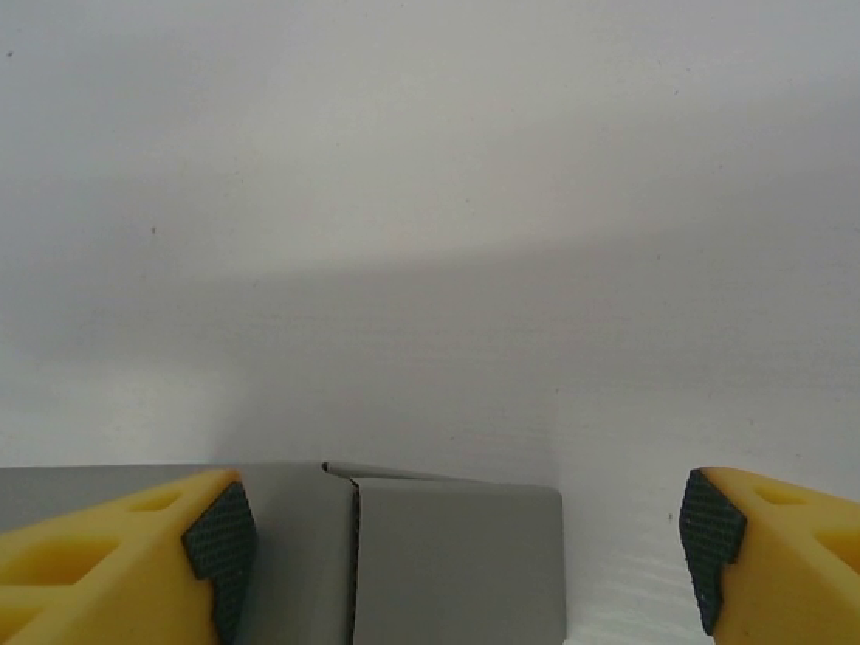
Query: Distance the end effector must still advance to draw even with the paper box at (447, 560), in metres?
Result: About 0.010 m, forward only.
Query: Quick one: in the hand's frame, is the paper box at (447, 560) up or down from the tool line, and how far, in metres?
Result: Shift 0.026 m down.
